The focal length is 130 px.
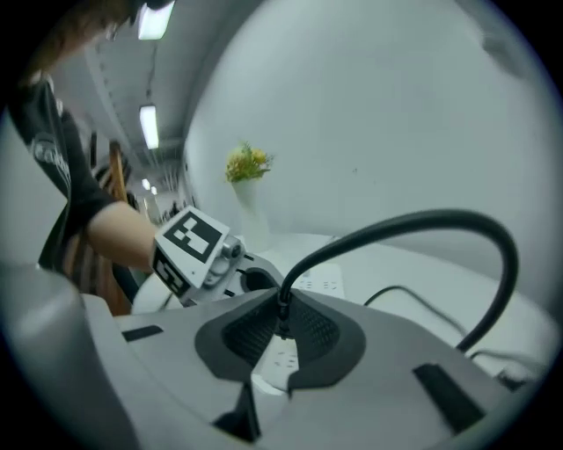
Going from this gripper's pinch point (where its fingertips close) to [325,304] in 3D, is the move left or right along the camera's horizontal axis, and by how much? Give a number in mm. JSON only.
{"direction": "right", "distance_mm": 35}

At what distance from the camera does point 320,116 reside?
1.183 feet

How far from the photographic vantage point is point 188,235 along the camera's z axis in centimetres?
12.0

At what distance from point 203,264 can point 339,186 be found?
421 millimetres

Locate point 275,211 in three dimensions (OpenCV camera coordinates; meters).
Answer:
(-0.038, -0.067, 0.666)

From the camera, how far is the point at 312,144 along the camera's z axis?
420 millimetres

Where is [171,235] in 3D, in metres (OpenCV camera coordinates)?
(-0.108, 0.010, 0.105)

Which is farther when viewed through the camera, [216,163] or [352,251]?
[216,163]

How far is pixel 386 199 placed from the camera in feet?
1.02

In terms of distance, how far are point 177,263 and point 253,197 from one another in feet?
1.02

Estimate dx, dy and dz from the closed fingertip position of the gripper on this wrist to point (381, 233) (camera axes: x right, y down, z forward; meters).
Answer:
(0.048, -0.049, -0.058)

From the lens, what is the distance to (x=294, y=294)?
3.78 inches

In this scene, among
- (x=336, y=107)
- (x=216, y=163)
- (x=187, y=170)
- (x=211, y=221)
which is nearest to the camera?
(x=211, y=221)

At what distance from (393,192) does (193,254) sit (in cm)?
44.2

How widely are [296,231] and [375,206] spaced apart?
341 mm

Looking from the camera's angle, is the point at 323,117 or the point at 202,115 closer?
the point at 323,117

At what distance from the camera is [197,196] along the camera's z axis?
6.749 feet

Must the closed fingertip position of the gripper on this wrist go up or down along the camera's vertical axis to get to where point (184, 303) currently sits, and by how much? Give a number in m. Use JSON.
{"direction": "down", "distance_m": 0.037}

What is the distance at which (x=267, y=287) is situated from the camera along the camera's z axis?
0.18 m

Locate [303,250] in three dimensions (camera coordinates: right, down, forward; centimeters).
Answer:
(6.3, 7.8, 39.7)

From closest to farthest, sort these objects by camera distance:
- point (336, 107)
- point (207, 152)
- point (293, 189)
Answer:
point (336, 107)
point (293, 189)
point (207, 152)

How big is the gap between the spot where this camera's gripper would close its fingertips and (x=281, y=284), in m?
0.08

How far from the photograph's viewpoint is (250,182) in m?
0.36

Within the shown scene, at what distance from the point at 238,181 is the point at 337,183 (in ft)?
1.00

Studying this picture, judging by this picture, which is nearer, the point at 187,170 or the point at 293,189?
the point at 293,189

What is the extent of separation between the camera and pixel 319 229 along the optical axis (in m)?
0.51

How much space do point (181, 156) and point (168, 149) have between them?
1.113ft
